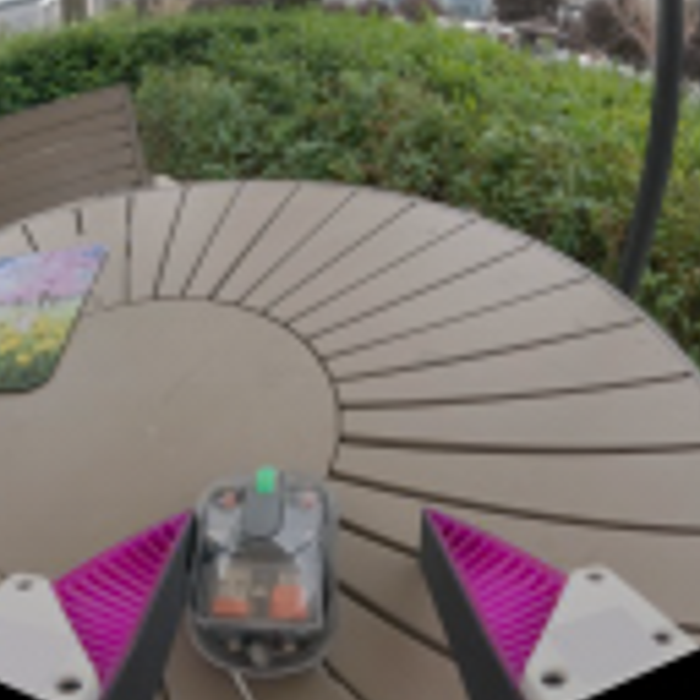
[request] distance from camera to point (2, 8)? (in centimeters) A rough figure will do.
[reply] 301
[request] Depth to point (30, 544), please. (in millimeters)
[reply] 186
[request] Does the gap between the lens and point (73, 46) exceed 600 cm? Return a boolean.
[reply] false
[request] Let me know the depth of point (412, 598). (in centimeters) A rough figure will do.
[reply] 19
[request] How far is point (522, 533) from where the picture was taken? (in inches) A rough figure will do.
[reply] 8
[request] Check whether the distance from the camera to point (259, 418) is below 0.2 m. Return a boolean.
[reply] false
